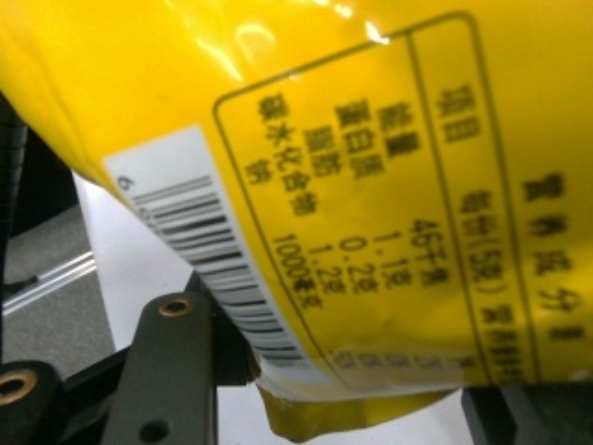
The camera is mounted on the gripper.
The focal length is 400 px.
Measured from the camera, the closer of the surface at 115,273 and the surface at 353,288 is the surface at 353,288.
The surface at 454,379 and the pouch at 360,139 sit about 4.0 centimeters from each other.
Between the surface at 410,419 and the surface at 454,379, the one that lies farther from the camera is the surface at 410,419.
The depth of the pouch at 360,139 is 4.6 centimeters.
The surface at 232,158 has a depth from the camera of 4.9 centimeters.
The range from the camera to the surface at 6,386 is 6.3 centimeters.
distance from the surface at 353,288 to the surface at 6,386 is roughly 5.8 centimeters
